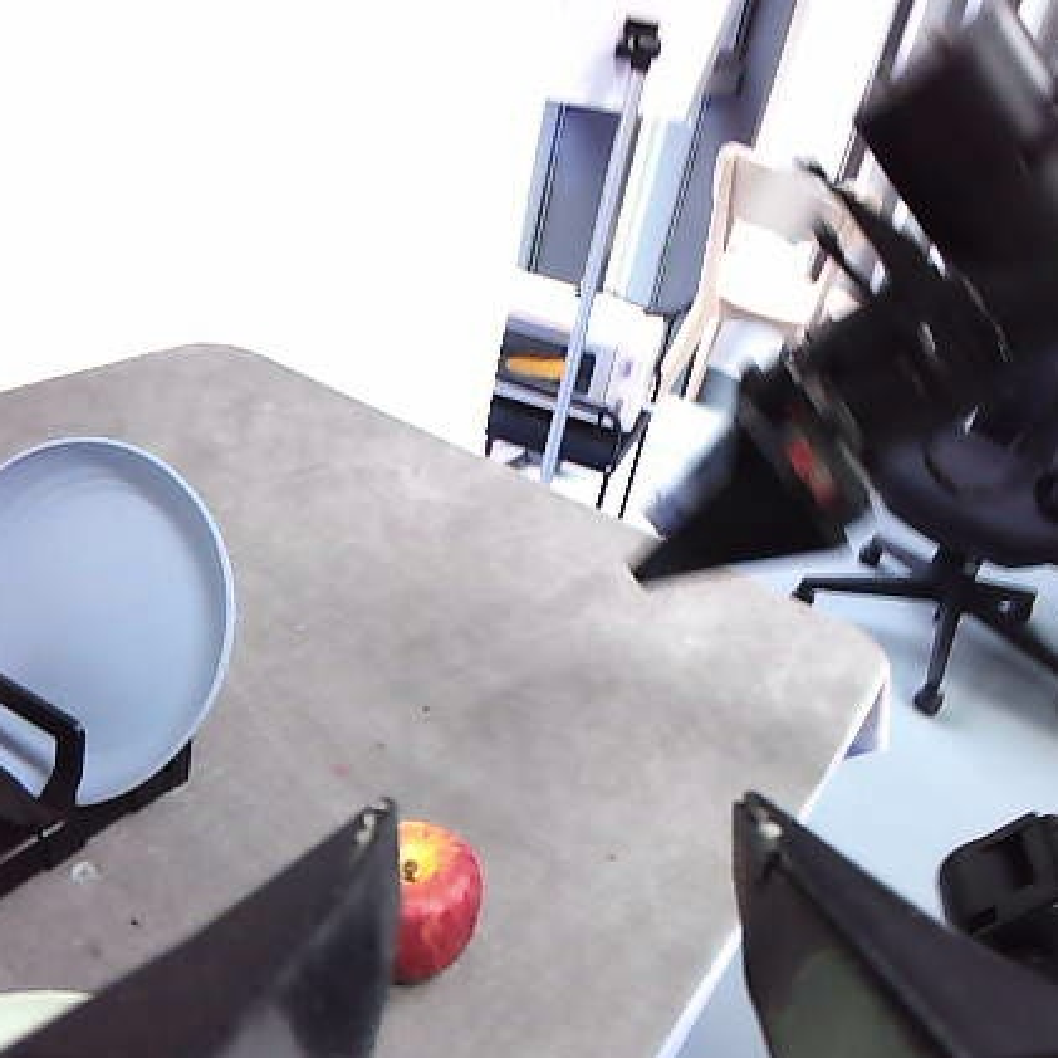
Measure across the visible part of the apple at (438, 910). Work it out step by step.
True span ≈ 7.1 cm
Opposite edges: (437, 971), (440, 828)
Span in pixels = √((440 - 437)² + (971 - 828)²) = 143 px
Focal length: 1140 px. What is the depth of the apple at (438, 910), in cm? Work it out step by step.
Depth = focal length × true span / span in pixels = 1140 × 7.1 / 143 = 56.6 cm
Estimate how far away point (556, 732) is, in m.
0.78
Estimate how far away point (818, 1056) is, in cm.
10.4
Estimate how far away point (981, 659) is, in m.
2.76
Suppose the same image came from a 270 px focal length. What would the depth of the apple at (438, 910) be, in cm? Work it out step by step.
Depth = focal length × true span / span in pixels = 270 × 7.1 / 143 = 13.4 cm
